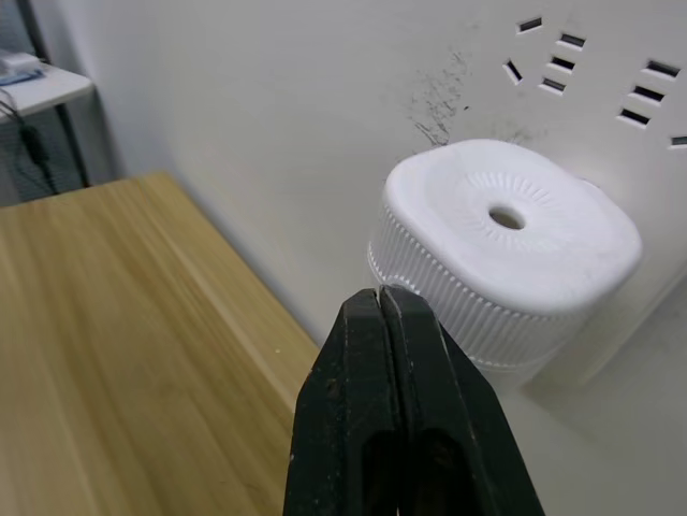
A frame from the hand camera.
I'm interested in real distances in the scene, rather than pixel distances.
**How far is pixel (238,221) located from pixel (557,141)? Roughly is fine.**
approximately 36 cm

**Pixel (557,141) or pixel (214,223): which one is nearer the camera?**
pixel (557,141)

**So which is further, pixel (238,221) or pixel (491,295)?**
pixel (238,221)

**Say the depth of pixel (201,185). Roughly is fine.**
approximately 49 cm

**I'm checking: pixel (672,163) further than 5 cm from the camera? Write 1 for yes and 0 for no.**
1

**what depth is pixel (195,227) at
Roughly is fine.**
approximately 47 cm

